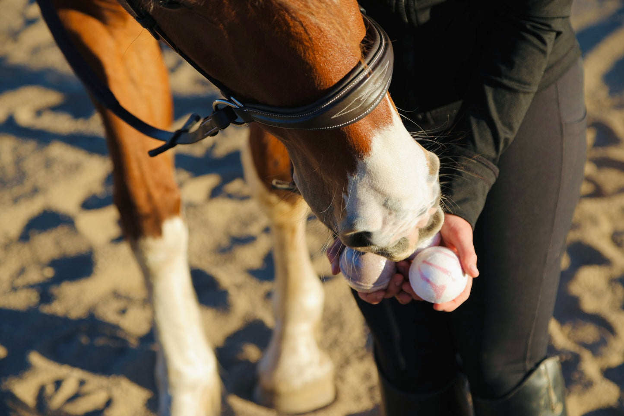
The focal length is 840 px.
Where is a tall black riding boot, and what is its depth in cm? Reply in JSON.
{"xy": [427, 401], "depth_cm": 122.9}
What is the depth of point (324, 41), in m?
0.928
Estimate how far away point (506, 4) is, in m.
1.092
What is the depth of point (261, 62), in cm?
94.0
